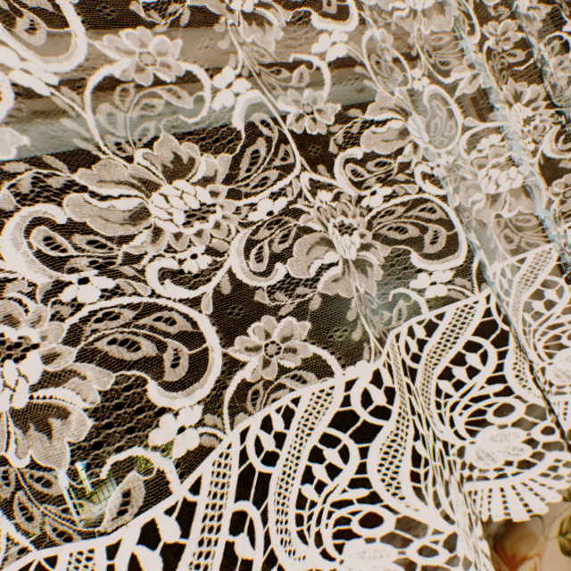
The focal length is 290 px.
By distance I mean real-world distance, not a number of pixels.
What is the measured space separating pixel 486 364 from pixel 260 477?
8.66 m

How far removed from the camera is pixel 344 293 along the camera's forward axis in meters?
53.2

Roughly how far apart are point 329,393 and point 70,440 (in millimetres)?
31318

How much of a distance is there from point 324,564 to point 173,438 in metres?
18.9

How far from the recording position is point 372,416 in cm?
980

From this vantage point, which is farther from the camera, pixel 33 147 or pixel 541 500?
pixel 541 500

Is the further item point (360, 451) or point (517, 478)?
point (360, 451)

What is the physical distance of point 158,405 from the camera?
27672 mm

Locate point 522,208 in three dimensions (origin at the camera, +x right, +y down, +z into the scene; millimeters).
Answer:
(687, -224, 829)

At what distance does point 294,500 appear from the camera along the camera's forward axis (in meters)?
7.68

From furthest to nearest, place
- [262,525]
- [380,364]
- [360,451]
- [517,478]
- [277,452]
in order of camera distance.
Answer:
1. [380,364]
2. [277,452]
3. [360,451]
4. [262,525]
5. [517,478]

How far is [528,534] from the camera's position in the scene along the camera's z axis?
584 millimetres

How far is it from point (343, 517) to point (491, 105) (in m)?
8.29

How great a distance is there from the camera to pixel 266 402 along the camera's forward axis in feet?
47.0

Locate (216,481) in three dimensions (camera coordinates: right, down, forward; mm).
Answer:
(-2458, 6961, 10148)

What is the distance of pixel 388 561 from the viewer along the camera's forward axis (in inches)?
21.7

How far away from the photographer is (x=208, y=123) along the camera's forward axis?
0.63m

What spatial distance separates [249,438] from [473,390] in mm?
8881

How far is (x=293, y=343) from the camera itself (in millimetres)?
29078

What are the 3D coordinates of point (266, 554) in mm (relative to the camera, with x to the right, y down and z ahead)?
(-426, 5973, 6340)

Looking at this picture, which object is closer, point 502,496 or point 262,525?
point 502,496

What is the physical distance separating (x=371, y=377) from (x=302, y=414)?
3.56 meters

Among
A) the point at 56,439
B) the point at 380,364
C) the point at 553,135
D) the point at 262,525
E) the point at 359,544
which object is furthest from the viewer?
the point at 56,439
